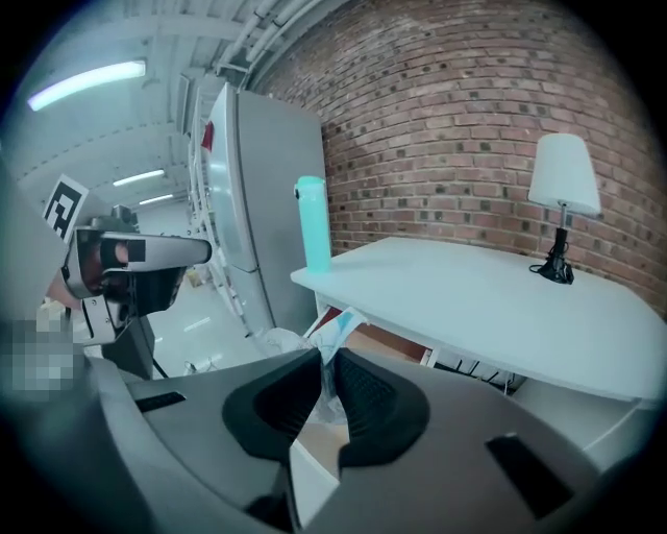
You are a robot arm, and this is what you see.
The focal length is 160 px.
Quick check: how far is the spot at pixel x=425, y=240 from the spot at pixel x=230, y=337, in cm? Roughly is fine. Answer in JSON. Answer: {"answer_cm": 168}
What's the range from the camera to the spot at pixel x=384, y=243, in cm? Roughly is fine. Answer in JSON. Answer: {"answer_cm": 64}
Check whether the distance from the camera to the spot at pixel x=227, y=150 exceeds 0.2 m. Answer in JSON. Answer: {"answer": true}
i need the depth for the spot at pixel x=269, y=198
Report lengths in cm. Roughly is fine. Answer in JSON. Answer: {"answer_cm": 63}
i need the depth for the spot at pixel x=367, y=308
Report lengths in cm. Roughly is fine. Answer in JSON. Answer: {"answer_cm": 24}
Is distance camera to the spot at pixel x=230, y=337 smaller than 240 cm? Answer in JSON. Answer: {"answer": true}
